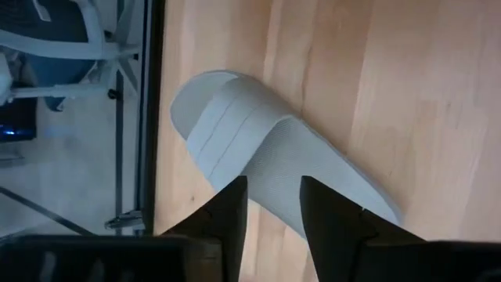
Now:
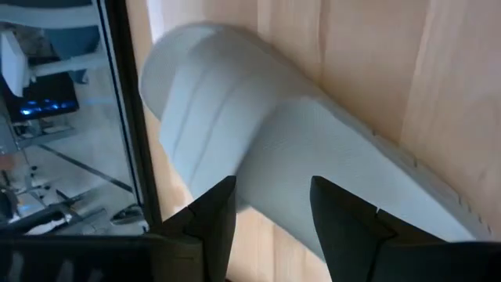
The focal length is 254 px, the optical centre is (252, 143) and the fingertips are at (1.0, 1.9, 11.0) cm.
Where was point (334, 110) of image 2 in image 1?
[310, 129]
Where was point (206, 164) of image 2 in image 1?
[224, 165]
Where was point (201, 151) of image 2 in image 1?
[222, 154]
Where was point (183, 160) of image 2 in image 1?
[206, 161]
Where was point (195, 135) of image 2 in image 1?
[222, 142]
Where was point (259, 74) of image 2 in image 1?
[268, 104]
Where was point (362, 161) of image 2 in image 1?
[325, 162]
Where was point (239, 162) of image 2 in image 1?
[246, 164]
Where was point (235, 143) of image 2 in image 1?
[247, 149]
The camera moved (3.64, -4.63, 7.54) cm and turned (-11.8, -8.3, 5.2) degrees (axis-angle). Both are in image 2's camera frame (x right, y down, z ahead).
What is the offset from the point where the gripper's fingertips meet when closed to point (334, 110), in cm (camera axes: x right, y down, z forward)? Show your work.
Match in image 1: (310, 129)
Lens distortion: small
Without the rotation = (310, 129) rotated by (11.8, 8.3, -5.2) degrees = (349, 66)
Parallax in y = 66 - 110 = -44 px
Pixels from centre = 66 - 143 = -77 px
Depth = (focal length × move down - pixels from centre × move ahead) / parallax = (254 × (-4.63) - (-77) × 7.54) / (-44) = (-1176.02 - (-580.58)) / (-44) = -595.44 / (-44) = 13.5 cm
Right of the camera = (x - centre x) × depth / focal length = (334 - 252) × 13.5 / 254 = 4.4 cm
Down from the camera = (y - centre y) × depth / focal length = (110 - 143) × 13.5 / 254 = -1.8 cm
Offset = (right, down, depth) - fingertips = (4.4, -1.8, 13.5) - (1.0, 1.9, 11.0) = (3.4, -3.7, 2.5) cm
Between the fingers? no
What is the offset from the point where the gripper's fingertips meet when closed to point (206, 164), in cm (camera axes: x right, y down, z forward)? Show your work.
Match in image 1: (224, 165)
Lens distortion: small
Without the rotation = (224, 165) rotated by (11.8, 8.3, -5.2) degrees = (261, 113)
Parallax in x = 261 - 206 = 55 px
Pixels from centre = 261 - 252 = 9 px
Depth = (focal length × move right - pixels from centre × move ahead) / parallax = (254 × 3.64 - 9 × 7.54) / 55 = (924.56 - 67.86) / 55 = 856.7 / 55 = 15.6 cm
Right of the camera = (x - centre x) × depth / focal length = (206 - 252) × 15.6 / 254 = -2.8 cm
Down from the camera = (y - centre y) × depth / focal length = (164 - 143) × 15.6 / 254 = 1.3 cm
Offset = (right, down, depth) - fingertips = (-2.8, 1.3, 15.6) - (1.0, 1.9, 11.0) = (-3.8, -0.6, 4.6) cm
Between the fingers? no
